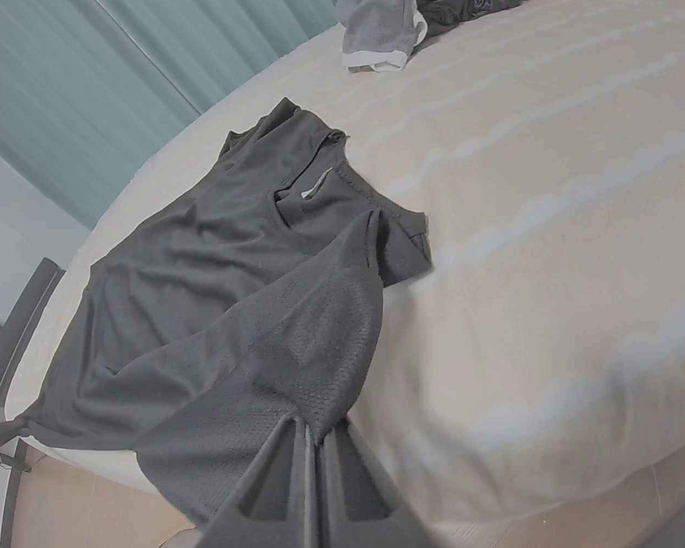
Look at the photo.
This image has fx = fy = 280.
### how far away is point column 60, row 335 from the camera in this shot
(Unit: inches) Roughly is fine. Reply in plain English.
From the lens, point column 60, row 335 is about 17 inches away.

### I'd like to know the distance between point column 117, row 190 and point column 388, row 452. (Unit: inches) Roughly is fine. Reply in plain English.
The vector from point column 117, row 190 to point column 388, row 452 has a length of 101 inches.

### Which one's nearer, point column 117, row 190 or point column 160, row 96? Reply in plain English.
The nearer to the camera, of point column 117, row 190 and point column 160, row 96, is point column 160, row 96.

### Which one is farther, camera-wise: point column 333, row 97 or point column 112, row 91? Reply in plain English.
Between point column 333, row 97 and point column 112, row 91, the one lying at greater depth is point column 112, row 91.

### Roughly how far is point column 60, row 335 from point column 112, row 91 in the actual scene, in inches? Roughly is fine. Reply in plain English.
Going straight from point column 60, row 335 to point column 112, row 91 covers 67 inches.

### Give an estimate of the distance between point column 333, row 97 and point column 160, row 96. (Unit: inches) Roughly is fine. Reply in plain English.
Straight-line distance, point column 333, row 97 to point column 160, row 96: 66 inches.

